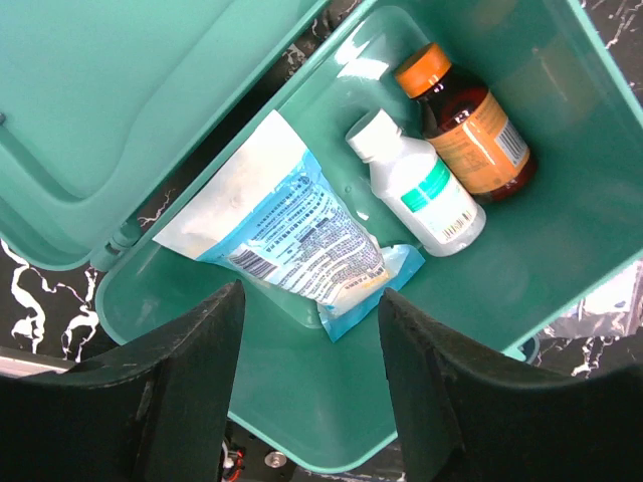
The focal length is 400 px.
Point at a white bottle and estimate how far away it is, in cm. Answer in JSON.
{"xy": [412, 180], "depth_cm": 23.0}
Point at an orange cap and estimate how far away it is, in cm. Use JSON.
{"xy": [425, 67], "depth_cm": 21.6}
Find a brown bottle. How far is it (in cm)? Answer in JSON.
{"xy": [467, 128], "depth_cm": 22.1}
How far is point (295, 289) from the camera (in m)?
0.252
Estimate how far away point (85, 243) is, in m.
0.165
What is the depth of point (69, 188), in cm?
16.8
